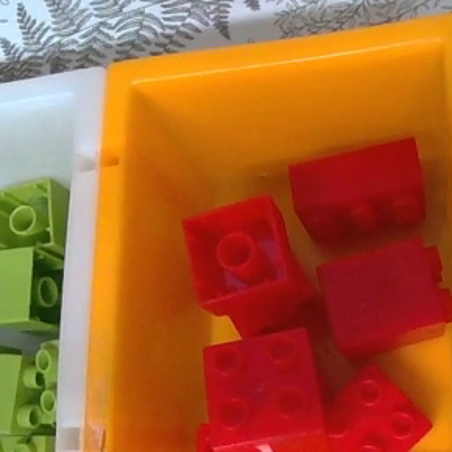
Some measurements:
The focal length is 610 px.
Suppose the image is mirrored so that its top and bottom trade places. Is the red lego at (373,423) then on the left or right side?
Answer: Right
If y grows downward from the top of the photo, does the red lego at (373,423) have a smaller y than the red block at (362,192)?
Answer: No
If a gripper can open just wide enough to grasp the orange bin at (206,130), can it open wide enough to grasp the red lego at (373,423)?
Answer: Yes
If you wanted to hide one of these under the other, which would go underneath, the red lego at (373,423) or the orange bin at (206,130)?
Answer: The red lego
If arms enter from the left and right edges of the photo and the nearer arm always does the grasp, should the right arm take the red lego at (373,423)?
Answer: Yes
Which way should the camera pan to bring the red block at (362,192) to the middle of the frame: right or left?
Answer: Right
